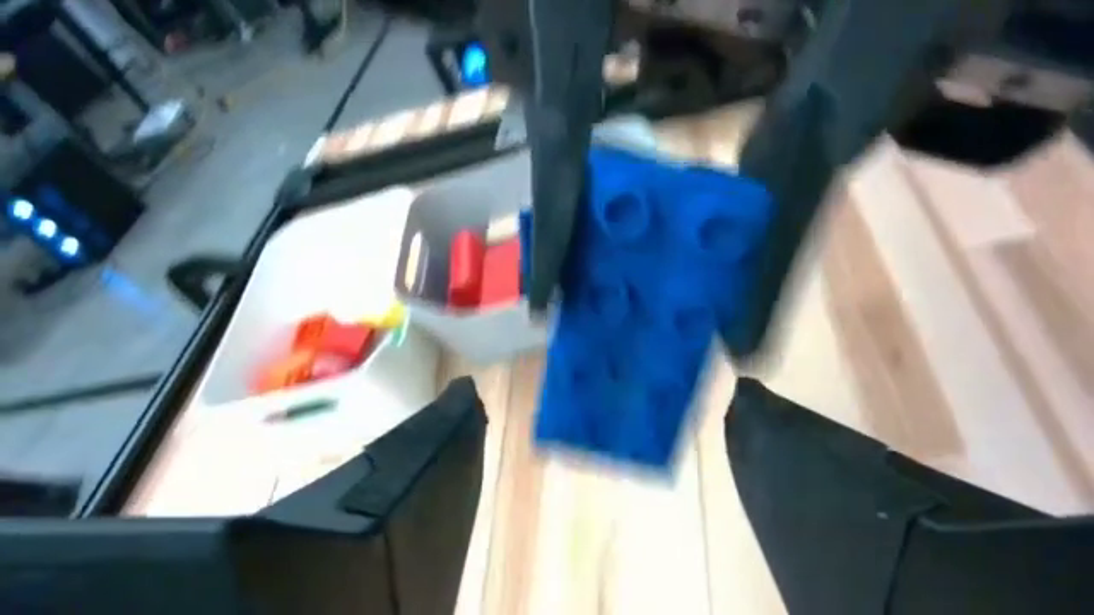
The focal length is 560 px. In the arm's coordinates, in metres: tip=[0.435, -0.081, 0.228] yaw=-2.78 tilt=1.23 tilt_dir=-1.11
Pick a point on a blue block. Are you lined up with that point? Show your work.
Blue block: at (670, 228)
Going straight down, the gripper lands at: (603, 408)
Gap right in the picture: about 0.020 m
Gap up in the picture: about 0.006 m
Picture right, in the arm's axes = (cos(yaw), sin(yaw)) = (cos(-2.78), sin(-2.78)) = (-0.935, -0.354)
Picture up, in the arm's axes = (-sin(yaw), cos(yaw)) = (0.354, -0.935)
Move = gap right * picture right + gap up * picture up = 0.020 * (-0.935, -0.354) + 0.006 * (0.354, -0.935) = (-0.017, -0.013) m
Goal = tip + move = (0.435, -0.081) + (-0.017, -0.013) = (0.418, -0.094) m
Length of the move = sqrt((-0.017)^2 + (-0.013)^2) = 0.021 m
Lined up (within 0.02 m)? 0.021 >= 0.02, so no
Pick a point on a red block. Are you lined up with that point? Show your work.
Red block: at (503, 255)
Going straight down, the gripper lands at: (603, 408)
Gap right in the picture: about -0.087 m
Gap up in the picture: about 0.268 m
Picture right, in the arm's axes = (cos(yaw), sin(yaw)) = (cos(-2.78), sin(-2.78)) = (-0.935, -0.354)
Picture up, in the arm's axes = (-sin(yaw), cos(yaw)) = (0.354, -0.935)
Move = gap right * picture right + gap up * picture up = -0.087 * (-0.935, -0.354) + 0.268 * (0.354, -0.935) = (0.176, -0.220) m
Goal = tip + move = (0.435, -0.081) + (0.176, -0.220) = (0.611, -0.301) m
Length of the move = sqrt(0.176^2 + (-0.220)^2) = 0.282 m
Lined up (within 0.02 m)? 0.282 >= 0.02, so no
